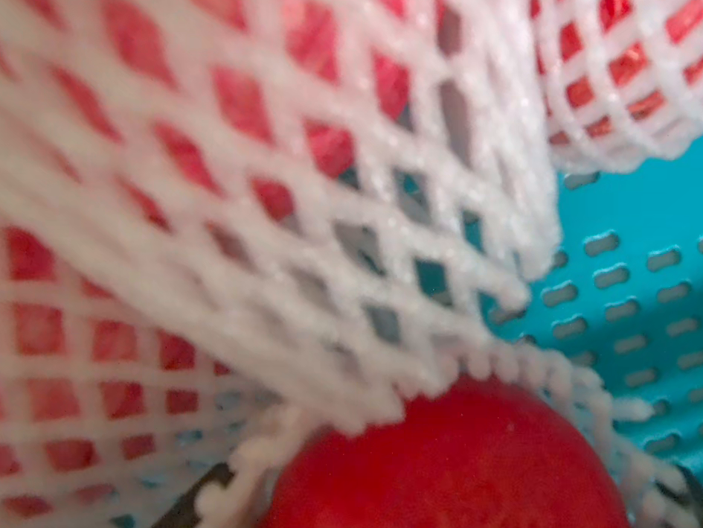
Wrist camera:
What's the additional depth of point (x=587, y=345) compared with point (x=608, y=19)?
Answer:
8 cm
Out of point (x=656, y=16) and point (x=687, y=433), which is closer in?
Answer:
point (x=656, y=16)
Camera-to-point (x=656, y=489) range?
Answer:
8 cm
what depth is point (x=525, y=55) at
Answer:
6 cm
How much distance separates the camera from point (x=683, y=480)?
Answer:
8 cm
